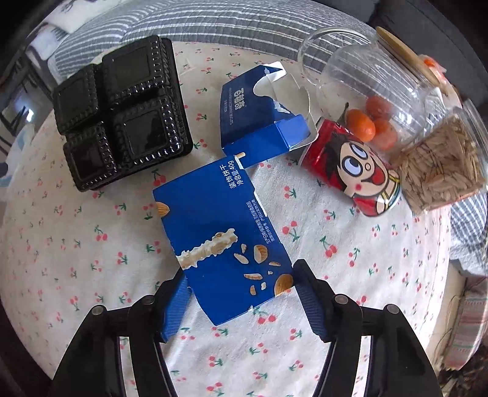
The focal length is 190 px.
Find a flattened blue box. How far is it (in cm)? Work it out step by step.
Position in the image: (222, 244)
Edge pixels: (178, 261), (267, 217)
Apparent span = sqrt((267 - 178)^2 + (261 - 217)^2) = 99 px
Actual span ≈ 5.5 cm
Depth = focal length * actual span / apparent span = 190 * 5.5 / 99 = 10.6 cm
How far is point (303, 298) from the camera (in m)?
0.095
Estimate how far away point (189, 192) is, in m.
0.105
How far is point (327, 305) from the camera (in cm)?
6.9
